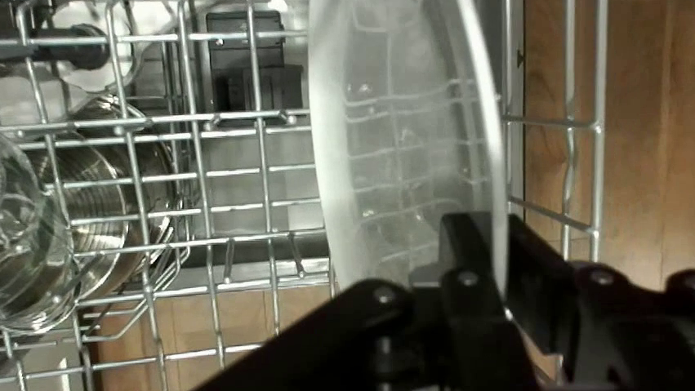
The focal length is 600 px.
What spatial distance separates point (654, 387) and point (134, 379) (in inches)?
41.77

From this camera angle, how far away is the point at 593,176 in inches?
11.50

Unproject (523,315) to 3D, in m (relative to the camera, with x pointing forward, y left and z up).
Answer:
(0.140, -0.042, -0.029)

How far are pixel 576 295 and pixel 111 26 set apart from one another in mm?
330

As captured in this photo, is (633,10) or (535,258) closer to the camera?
(535,258)

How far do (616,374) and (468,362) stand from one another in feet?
0.078

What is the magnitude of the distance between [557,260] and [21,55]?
1.083ft

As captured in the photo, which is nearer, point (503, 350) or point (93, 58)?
point (503, 350)

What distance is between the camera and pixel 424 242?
24.8 cm

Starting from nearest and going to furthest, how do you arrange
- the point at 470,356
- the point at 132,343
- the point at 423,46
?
the point at 470,356 → the point at 423,46 → the point at 132,343

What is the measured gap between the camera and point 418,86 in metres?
0.230

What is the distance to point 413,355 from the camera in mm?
121

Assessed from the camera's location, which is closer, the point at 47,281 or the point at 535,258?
the point at 535,258

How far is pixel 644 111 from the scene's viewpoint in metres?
1.088

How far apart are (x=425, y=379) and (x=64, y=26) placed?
14.44 inches

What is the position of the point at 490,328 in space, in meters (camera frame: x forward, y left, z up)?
(0.101, -0.025, -0.023)

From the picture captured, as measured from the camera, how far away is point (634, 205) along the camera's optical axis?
1.115m

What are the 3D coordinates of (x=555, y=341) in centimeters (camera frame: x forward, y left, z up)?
(12.5, -4.4, -3.1)

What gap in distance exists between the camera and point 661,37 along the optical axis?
1070mm

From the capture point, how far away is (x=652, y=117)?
109.2cm

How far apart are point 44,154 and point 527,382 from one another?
39.1cm

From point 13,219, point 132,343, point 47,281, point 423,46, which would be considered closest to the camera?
point 423,46

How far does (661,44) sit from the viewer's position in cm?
107.2
